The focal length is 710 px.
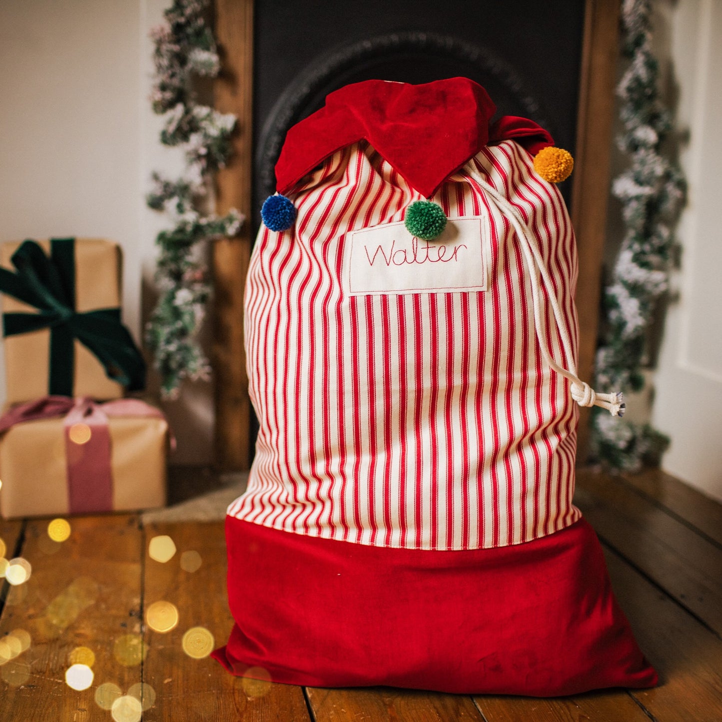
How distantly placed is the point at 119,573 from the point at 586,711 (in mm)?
731

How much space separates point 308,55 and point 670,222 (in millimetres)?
922

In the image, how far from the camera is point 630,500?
1502 millimetres

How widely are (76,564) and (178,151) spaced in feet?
2.75

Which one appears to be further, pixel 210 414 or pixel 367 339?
pixel 210 414

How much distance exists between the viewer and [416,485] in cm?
82

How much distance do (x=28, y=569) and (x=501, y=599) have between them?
0.77 metres

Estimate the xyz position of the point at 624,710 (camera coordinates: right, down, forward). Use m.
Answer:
(0.31, 0.41, 0.84)

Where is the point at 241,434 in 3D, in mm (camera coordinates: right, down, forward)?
(-268, 164, 1582)

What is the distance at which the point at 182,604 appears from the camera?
106cm

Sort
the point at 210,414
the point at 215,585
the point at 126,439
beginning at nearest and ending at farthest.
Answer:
the point at 215,585
the point at 126,439
the point at 210,414

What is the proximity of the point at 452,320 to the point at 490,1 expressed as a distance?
0.99 meters

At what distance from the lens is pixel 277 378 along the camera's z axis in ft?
2.85

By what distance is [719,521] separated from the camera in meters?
1.41

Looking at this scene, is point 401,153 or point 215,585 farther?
point 215,585

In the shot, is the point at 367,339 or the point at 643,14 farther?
the point at 643,14

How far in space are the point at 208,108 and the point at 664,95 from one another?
105 cm

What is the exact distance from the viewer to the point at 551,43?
60.4 inches

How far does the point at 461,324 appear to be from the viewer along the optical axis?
0.82 metres

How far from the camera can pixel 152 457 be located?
136 cm

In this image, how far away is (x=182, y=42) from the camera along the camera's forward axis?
4.60ft

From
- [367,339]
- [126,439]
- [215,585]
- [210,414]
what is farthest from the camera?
[210,414]

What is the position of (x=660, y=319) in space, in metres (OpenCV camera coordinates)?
(0.73, -0.10, 1.72)
